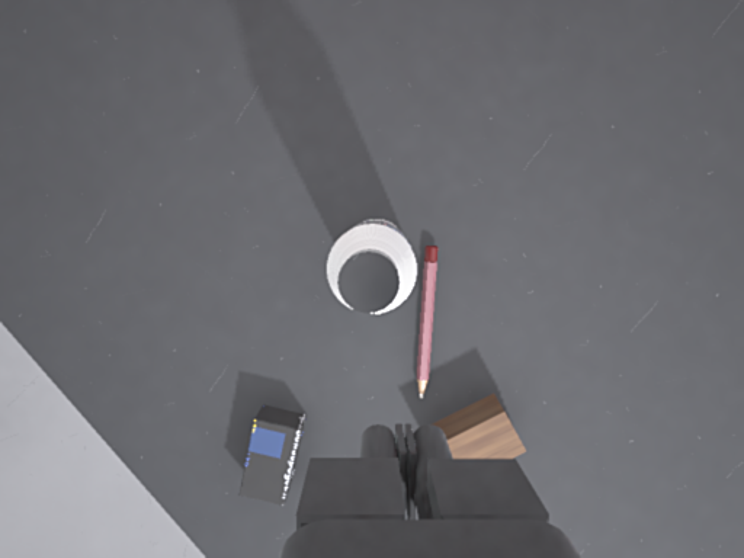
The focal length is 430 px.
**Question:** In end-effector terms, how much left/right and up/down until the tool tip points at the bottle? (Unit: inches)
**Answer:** Left: 0.3 inches, up: 1.8 inches

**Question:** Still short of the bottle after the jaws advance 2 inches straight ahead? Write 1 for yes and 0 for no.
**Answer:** 1

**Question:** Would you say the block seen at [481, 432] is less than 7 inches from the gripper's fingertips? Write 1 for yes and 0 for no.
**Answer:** 0

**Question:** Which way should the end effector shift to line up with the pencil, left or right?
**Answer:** Right

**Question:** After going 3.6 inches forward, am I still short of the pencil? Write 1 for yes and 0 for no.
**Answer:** 1

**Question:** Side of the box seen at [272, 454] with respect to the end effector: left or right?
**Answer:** Left

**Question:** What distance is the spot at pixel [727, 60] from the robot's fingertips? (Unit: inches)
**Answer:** 14.3 inches

